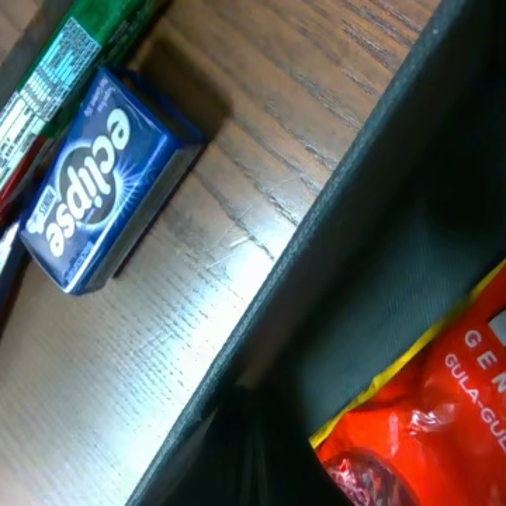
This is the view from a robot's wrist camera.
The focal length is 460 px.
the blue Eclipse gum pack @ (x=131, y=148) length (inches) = 3
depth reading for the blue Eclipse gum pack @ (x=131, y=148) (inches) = 6
